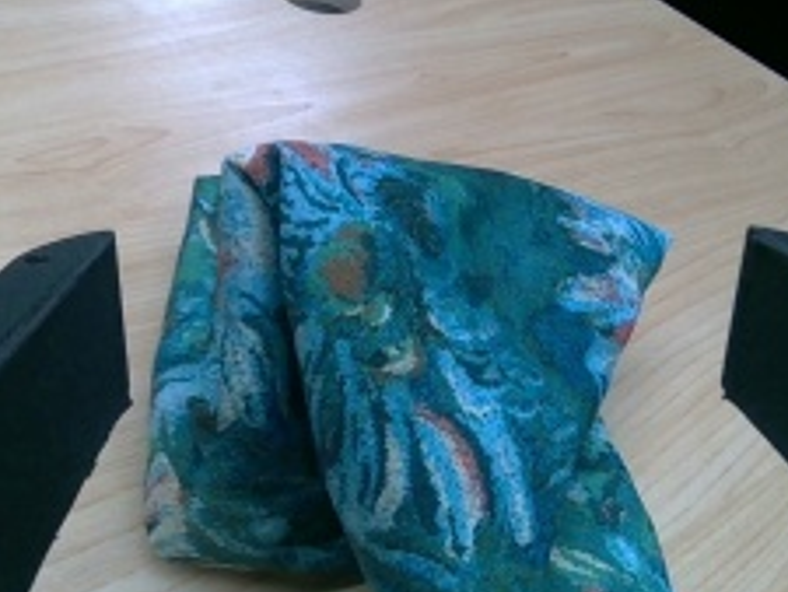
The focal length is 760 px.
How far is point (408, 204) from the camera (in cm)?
17.0
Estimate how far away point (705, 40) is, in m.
0.497
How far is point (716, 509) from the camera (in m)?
0.234
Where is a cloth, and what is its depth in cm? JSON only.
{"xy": [408, 292], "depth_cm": 15.7}
